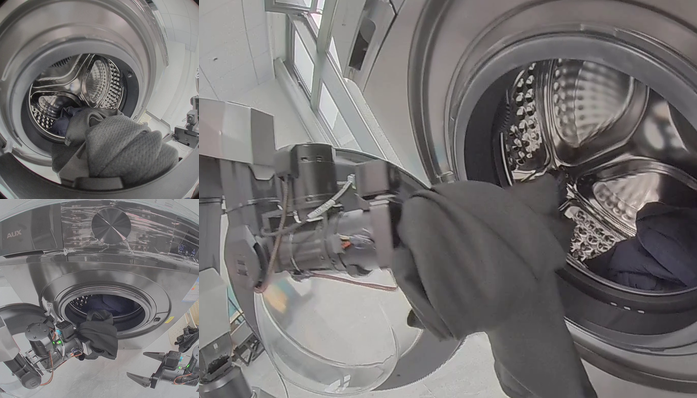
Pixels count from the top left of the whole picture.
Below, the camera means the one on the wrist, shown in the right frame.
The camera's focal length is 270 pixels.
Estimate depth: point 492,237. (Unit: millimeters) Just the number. 166
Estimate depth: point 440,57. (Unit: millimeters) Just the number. 252
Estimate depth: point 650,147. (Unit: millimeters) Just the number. 361
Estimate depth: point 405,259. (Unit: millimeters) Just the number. 172
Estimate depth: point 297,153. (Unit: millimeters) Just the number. 235
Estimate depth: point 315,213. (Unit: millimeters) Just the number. 233
